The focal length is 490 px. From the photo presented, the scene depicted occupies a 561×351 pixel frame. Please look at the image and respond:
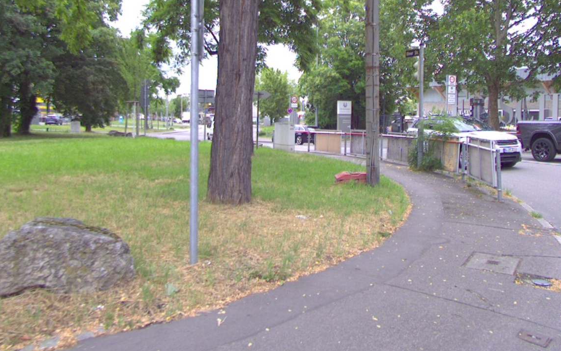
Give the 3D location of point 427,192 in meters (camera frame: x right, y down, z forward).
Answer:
(2.98, 0.31, 10.03)

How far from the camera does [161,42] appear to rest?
16.3 m

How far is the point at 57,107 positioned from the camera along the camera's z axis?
30853 mm

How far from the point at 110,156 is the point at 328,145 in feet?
30.8

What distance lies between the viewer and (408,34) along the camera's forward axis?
35.1m

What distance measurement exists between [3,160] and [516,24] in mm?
37126

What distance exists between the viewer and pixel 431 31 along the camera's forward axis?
104ft

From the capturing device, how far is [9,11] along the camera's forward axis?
2100cm

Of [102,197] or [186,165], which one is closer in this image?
[102,197]

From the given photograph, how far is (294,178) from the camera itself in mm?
10561

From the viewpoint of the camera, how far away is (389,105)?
4896 centimetres

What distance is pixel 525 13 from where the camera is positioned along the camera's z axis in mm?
36107

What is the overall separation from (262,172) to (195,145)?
22.8 feet

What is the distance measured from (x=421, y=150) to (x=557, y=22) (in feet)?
89.2

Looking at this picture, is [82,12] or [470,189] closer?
[82,12]

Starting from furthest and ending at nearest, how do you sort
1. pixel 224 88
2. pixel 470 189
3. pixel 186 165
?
pixel 186 165 > pixel 470 189 > pixel 224 88

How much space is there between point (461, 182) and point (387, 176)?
5.86 ft

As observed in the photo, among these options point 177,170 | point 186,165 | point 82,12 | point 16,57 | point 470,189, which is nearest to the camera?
point 82,12

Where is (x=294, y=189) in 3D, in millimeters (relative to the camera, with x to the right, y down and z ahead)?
(261, 236, 9163)

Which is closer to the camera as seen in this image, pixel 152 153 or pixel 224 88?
pixel 224 88

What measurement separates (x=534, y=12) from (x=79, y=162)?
34385mm

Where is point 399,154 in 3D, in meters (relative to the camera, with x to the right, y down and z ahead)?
(3.92, -0.68, 16.18)

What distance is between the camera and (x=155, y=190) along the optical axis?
339 inches
